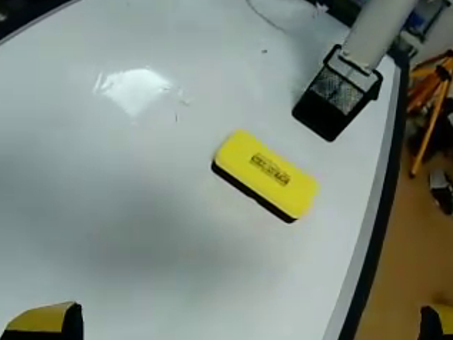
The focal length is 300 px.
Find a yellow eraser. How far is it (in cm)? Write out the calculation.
Position in the image: (246, 162)
Endpoints: (222, 145), (309, 207)
Size in the image = sqrt((309 - 222)^2 + (207 - 145)^2) = 107 px
True size: about 11.1 cm
Depth = focal length * true size / size in the image = 300 * 11.1 / 107 = 31.1 cm
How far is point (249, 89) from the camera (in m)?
0.405
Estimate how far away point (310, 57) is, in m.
0.509
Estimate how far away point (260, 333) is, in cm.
24.9
